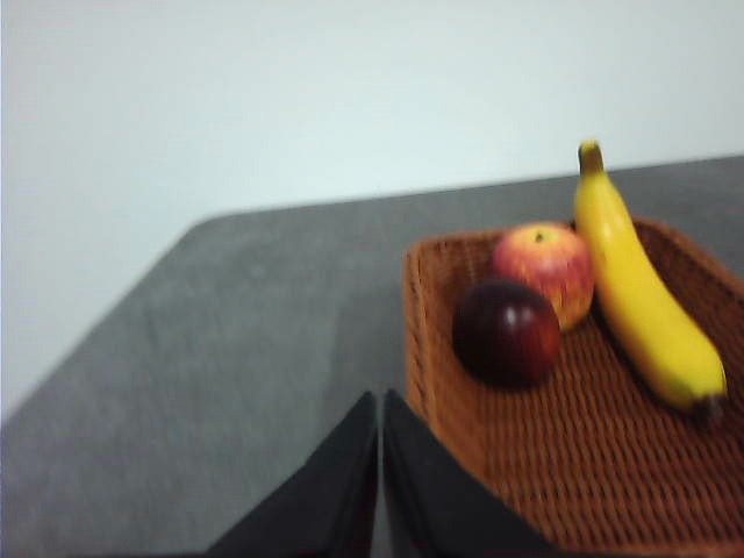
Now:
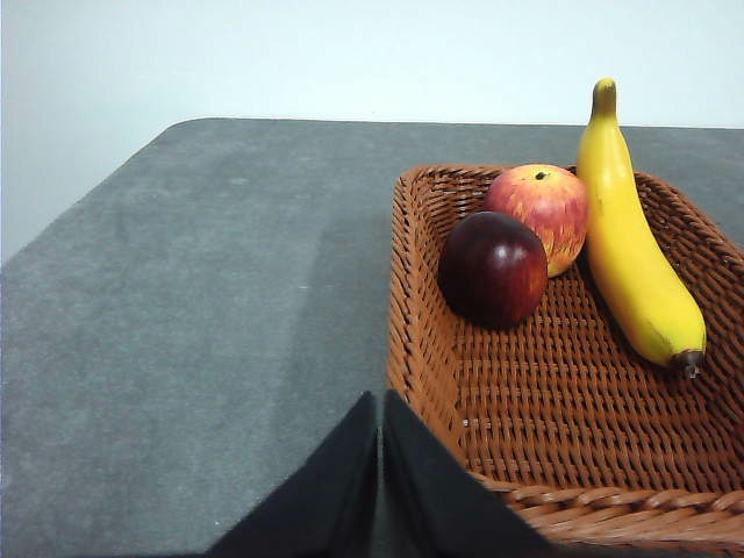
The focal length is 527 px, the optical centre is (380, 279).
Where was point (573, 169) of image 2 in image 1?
[573, 224]
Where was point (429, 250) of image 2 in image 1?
[443, 320]
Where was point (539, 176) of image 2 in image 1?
[538, 238]
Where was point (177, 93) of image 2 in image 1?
[196, 196]
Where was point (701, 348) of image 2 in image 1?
[722, 388]
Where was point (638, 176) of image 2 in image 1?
[638, 223]
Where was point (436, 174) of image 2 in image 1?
[441, 246]
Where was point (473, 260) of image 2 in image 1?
[484, 326]
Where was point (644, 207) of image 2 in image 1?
[648, 253]
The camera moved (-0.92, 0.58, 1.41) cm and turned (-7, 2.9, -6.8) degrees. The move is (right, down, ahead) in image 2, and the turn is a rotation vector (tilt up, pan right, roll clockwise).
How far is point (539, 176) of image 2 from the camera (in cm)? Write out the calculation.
Match in image 1: (538, 238)
Lens distortion: small
Corrected for the turn = (538, 238) rotated by (7, -2.9, 6.8) degrees = (519, 191)
Shift in x = 519 − 539 = -20 px
Pixels from centre = 519 − 380 = 139 px
Depth = (focal length × move right − pixels from centre × move ahead) / shift = (527 × (-0.92) − 139 × 1.41) / (-20) = (-484.84 − 195.99) / (-20) = -680.83 / (-20) = 34.0 cm
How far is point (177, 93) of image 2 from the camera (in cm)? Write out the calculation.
Match in image 1: (196, 196)
Lens distortion: small
Corrected for the turn = (196, 196) rotated by (7, -2.9, 6.8) degrees = (175, 102)
Shift in y = 102 − 93 = 9 px, too small to triangulate
Estimated depth ≈ 67.7 cm
